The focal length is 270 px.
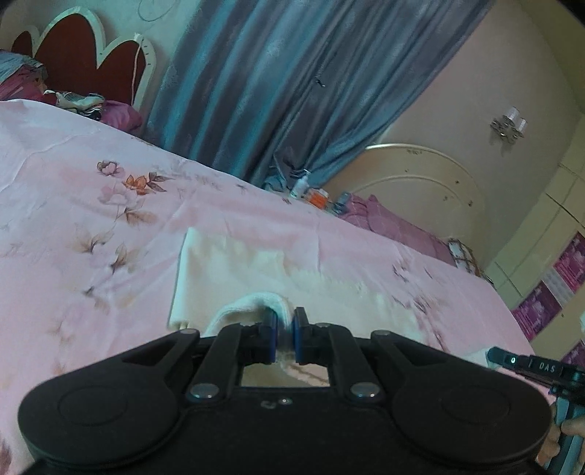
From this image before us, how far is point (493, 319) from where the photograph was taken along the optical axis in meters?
0.646

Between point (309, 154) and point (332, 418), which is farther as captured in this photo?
point (309, 154)

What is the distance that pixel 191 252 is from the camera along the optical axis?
1.063 feet

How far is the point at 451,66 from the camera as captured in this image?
4.086 feet

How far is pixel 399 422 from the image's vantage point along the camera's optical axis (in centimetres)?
4.7

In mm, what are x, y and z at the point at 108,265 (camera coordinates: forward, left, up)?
(249, 193, -19)

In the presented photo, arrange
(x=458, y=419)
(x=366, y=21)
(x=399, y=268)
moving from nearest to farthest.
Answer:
(x=458, y=419)
(x=399, y=268)
(x=366, y=21)

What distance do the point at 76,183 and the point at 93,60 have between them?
1508 mm

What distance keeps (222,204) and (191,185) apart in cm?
6.3

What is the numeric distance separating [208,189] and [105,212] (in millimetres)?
191

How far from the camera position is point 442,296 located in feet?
1.974

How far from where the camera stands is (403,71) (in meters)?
1.258

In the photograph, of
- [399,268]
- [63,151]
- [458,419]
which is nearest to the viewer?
[458,419]

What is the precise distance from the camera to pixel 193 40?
1075mm

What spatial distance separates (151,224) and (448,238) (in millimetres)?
2337

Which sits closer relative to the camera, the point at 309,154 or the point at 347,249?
the point at 347,249

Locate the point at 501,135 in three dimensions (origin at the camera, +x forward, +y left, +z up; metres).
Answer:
(1.507, -1.692, 0.889)

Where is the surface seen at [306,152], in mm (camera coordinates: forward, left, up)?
(1570, -116, 572)

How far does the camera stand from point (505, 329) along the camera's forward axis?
63.6 cm

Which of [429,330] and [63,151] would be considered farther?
[429,330]

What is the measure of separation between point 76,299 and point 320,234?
0.425 m

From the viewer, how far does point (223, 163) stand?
1531 millimetres

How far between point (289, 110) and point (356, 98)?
1.338ft
